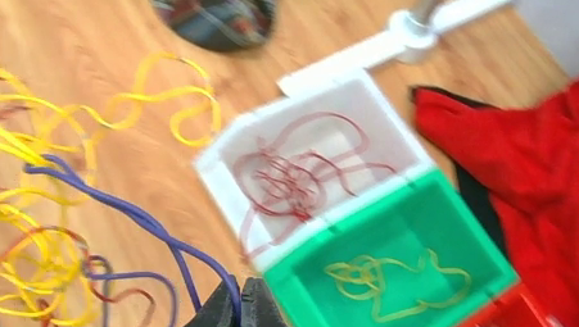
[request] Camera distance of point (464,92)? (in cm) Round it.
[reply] 66 cm
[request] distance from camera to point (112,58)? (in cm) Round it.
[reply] 57 cm
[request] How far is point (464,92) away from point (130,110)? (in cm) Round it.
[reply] 38 cm
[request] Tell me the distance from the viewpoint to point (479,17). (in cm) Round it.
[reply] 73 cm
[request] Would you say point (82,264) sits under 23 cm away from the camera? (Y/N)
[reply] N
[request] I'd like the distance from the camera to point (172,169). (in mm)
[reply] 526 mm
